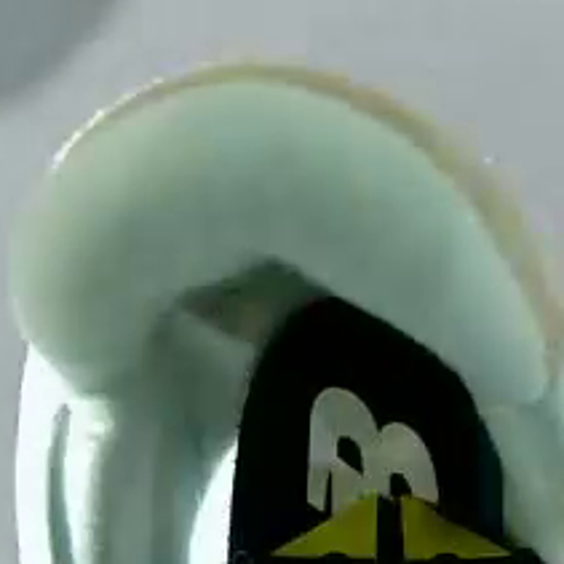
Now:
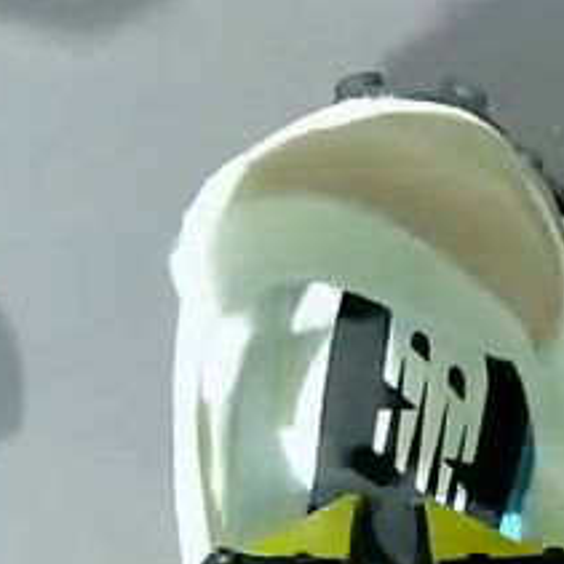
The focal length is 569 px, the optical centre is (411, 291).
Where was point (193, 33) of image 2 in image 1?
[62, 123]
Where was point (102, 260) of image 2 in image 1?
out of view
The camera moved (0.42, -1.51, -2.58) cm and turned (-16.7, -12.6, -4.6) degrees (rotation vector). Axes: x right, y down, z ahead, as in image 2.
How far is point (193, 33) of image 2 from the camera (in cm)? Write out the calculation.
Same point in image 1: (62, 123)
Lens distortion: too large to triangulate
Estimated depth ~ 17.6 cm
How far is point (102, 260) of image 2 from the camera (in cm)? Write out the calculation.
Same point in image 1: out of view, so can't triangulate
Estimated depth ~ 18.9 cm
